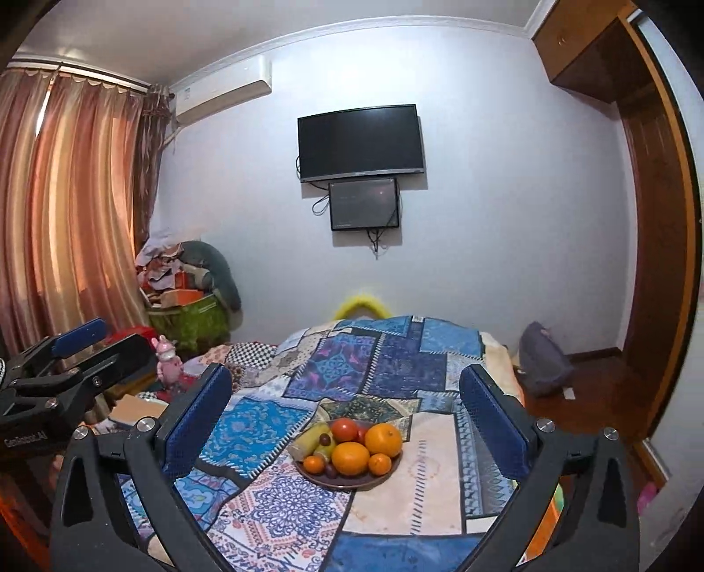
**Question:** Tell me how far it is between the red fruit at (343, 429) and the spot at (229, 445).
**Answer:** 9.5 in

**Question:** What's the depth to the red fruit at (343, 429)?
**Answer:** 16.8 in

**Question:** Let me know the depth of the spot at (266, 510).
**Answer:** 11.5 in

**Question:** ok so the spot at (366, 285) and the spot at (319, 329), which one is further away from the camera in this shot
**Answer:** the spot at (366, 285)

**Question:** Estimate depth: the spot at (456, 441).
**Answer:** 15.9 in

